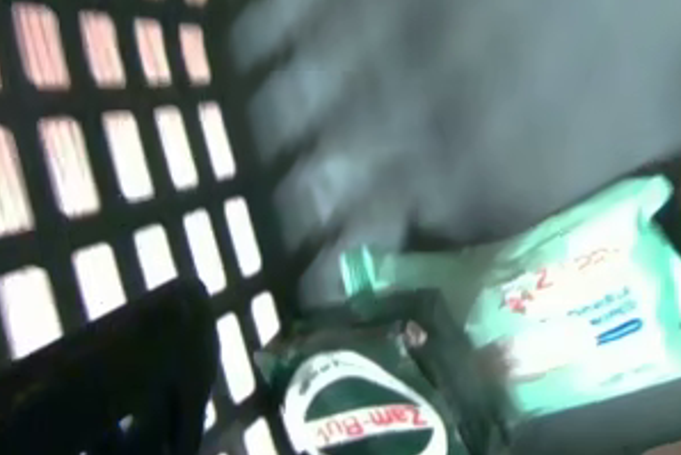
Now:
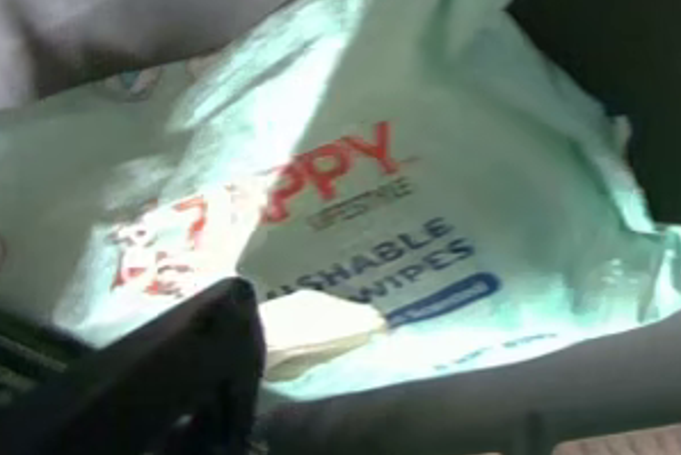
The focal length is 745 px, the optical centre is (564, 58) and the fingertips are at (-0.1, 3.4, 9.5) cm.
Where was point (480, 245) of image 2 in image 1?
[639, 304]
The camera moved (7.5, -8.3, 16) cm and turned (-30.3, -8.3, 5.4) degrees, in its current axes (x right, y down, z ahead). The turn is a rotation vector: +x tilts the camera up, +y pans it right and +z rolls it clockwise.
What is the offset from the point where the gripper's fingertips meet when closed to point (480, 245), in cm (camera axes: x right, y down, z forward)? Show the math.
Same point in image 1: (639, 304)
Lens distortion: small
Without the rotation = (639, 304) rotated by (30.3, 8.3, -5.4) degrees = (753, -113)
Shift in y = -113 - 245 = -358 px
Pixels from centre = -113 - 58 = -171 px
Depth = (focal length * move down - pixels from centre * move ahead) / shift = (745 * (-8.3) - (-171) * 16) / (-358) = (-6183.5 - (-2736)) / (-358) = -3447.5 / (-358) = 9.6 cm
Right of the camera = (x - centre x) * depth / focal length = (480 - 564) * 9.6 / 745 = -1.1 cm
Down from the camera = (y - centre y) * depth / focal length = (245 - 58) * 9.6 / 745 = 2.4 cm
Offset = (right, down, depth) - fingertips = (-1.1, 2.4, 9.6) - (-0.1, 3.4, 9.5) = (-1.0, -1.0, 0.1) cm
Would closing now pinch that exact spot? yes
